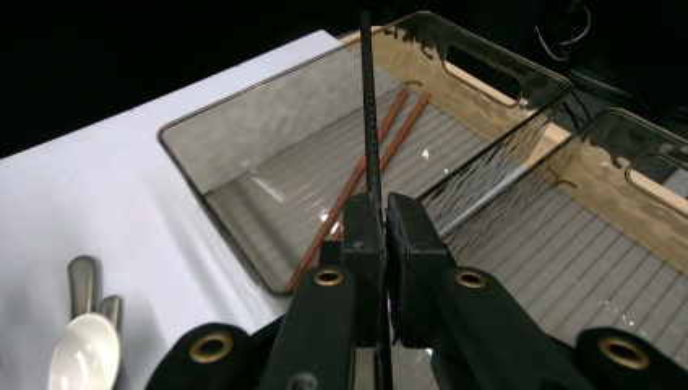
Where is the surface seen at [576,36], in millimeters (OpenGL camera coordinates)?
(852, 580, -1280)

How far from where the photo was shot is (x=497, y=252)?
25.6 cm

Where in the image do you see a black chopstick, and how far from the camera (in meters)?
[369, 114], 0.125 meters

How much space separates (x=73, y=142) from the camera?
34.1 centimetres

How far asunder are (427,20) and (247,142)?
199 millimetres

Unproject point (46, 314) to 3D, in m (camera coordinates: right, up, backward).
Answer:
(-0.204, -0.082, -0.240)

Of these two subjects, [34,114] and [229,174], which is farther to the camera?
[34,114]

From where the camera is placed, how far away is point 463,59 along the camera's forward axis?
13.46 inches

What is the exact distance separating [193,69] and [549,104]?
39.3 cm

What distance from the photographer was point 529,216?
0.274 meters

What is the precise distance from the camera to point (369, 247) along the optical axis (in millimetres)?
74

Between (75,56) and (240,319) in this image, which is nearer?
(240,319)

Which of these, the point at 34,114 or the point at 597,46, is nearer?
the point at 34,114

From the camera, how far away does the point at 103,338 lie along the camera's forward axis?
0.199m

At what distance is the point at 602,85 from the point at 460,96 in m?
1.334

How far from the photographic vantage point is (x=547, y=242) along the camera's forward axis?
0.853 ft

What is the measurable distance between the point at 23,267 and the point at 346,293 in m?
0.313

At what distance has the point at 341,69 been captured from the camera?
1.017 feet
